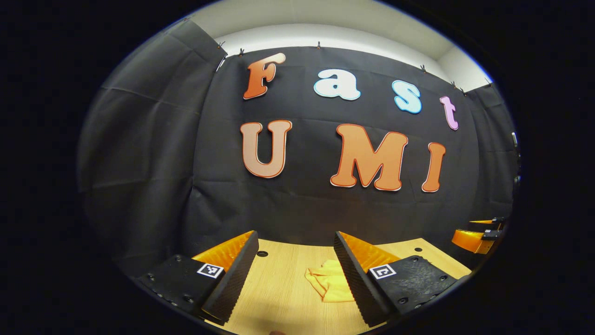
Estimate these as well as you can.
The estimated depth of point (405,157) from the camera is 24.9 in.
Looking through the camera, point (275,82) is about 28.0 in away.
In this image, the depth of point (302,174) is roughly 28.7 in.
